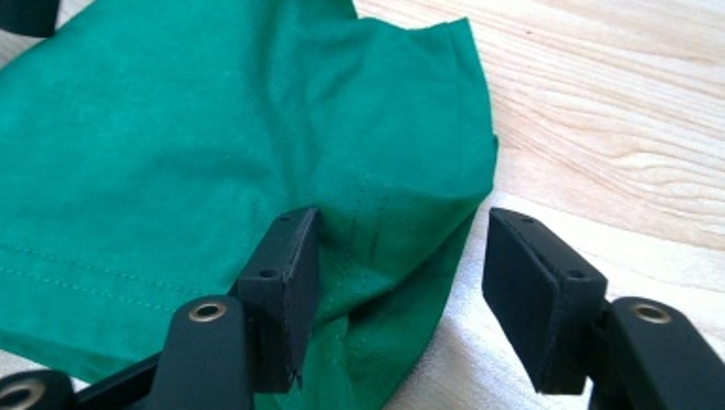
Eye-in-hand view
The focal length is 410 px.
From the camera's point of view, is point <616, 61> more than 8.6 centimetres away? (yes/no) Answer: Yes
Work out how far point <599, 127> is from the camera's viewpoint. Answer: Estimated at 16.4 centimetres.
Distance of point <116, 231> from the lens? Answer: I'd say 10.9 centimetres.
Need depth of point <104, 197> from the camera. Answer: It's roughly 11.1 centimetres from the lens.
I'm trying to figure out how much farther back point <146, 104> is than point <557, 354>. Any idea? Answer: Point <146, 104> is farther by 5.2 centimetres.
How far away from the viewer does point <576, 108> sit? Answer: 17.0 centimetres.
